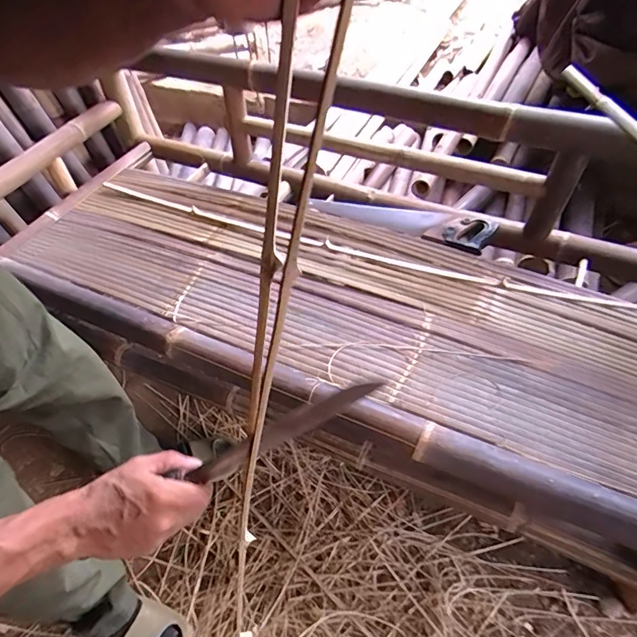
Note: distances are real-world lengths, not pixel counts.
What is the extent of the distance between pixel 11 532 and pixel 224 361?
55.0 centimetres

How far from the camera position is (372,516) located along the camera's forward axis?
37.91 inches

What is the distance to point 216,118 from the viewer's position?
6.825 ft

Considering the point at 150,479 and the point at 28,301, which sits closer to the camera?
the point at 150,479

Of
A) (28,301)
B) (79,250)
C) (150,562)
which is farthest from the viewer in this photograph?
(79,250)

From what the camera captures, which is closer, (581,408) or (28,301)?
(28,301)

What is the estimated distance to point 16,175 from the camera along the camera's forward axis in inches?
48.94

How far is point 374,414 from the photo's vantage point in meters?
0.78

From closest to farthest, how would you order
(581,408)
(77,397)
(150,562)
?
(77,397) → (581,408) → (150,562)

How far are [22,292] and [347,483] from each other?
2.448 feet

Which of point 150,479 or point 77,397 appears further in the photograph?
point 77,397

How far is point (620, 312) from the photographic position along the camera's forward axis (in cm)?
92.2

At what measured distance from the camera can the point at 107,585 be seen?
71.2cm

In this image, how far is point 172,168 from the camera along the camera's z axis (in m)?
1.65

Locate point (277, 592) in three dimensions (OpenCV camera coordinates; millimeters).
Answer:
(-83, 547, 863)

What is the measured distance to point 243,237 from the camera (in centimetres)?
113.3

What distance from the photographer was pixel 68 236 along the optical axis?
1.19 metres

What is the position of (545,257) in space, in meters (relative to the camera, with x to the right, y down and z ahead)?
(0.555, -0.147, 1.121)

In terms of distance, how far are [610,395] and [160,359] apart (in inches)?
38.19

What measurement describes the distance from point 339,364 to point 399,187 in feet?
3.00

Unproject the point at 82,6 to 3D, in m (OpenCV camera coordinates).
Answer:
(-0.131, -0.172, 0.256)

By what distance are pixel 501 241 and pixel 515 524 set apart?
663mm

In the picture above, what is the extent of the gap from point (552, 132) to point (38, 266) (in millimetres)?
1195
